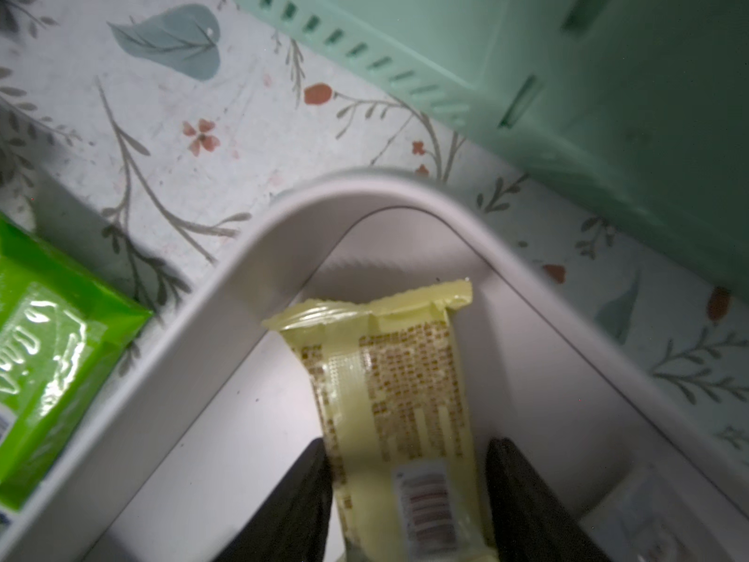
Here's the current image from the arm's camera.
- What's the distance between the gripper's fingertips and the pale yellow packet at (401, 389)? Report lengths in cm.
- Around 3.0 centimeters
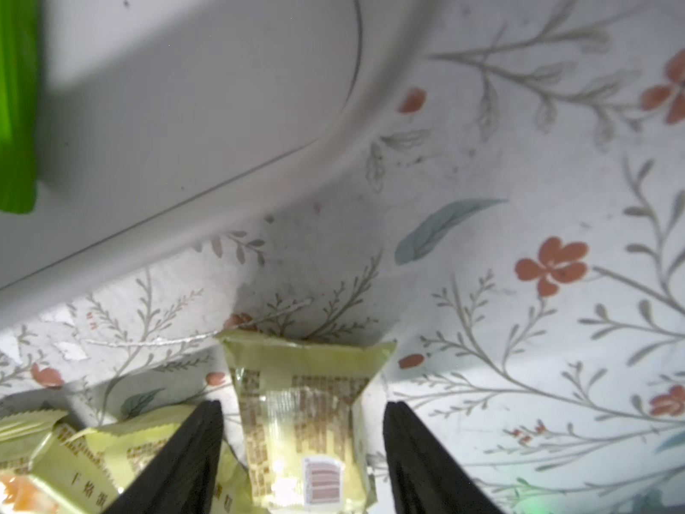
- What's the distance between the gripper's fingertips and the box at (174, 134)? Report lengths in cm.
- Around 8.8 centimeters
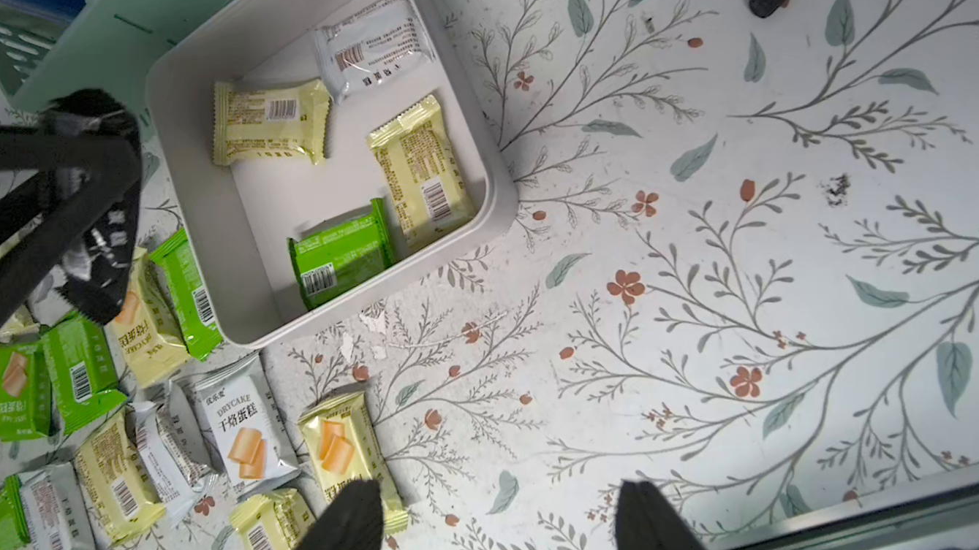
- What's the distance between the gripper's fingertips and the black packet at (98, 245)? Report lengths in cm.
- Around 18.7 centimeters
